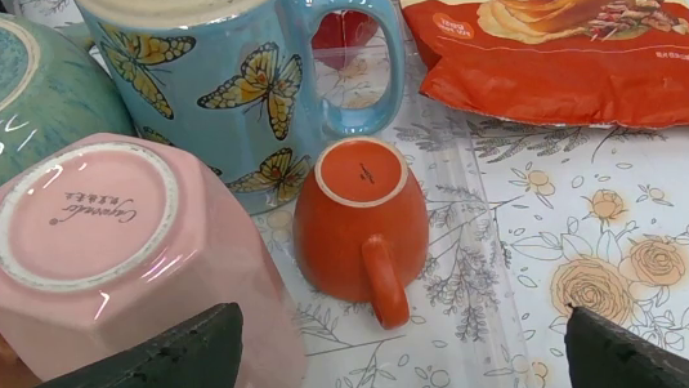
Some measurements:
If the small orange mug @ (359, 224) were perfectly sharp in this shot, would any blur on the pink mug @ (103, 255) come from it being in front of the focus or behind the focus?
in front of the focus
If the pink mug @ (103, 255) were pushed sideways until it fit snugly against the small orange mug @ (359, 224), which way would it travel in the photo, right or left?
right
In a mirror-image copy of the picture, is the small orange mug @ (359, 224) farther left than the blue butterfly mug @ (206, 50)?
yes
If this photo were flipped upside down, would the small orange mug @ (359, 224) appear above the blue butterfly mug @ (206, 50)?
yes
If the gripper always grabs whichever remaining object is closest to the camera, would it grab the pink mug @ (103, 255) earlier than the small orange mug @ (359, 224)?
yes
